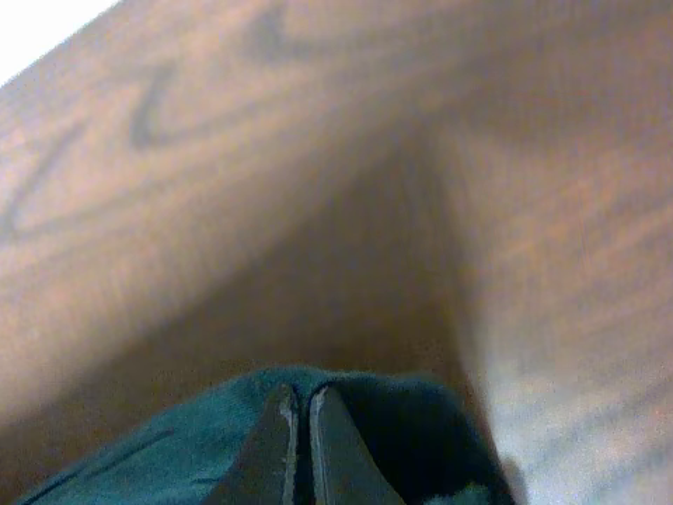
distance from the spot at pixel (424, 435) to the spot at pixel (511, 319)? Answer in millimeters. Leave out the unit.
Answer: 66
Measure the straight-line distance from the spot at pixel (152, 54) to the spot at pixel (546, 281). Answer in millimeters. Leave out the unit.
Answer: 249
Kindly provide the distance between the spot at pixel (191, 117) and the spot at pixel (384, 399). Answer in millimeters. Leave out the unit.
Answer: 186
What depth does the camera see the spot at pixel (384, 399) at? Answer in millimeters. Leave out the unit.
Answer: 211
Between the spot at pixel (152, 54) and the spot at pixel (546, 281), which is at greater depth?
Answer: spot at pixel (152, 54)
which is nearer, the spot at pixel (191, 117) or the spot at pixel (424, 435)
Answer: spot at pixel (424, 435)
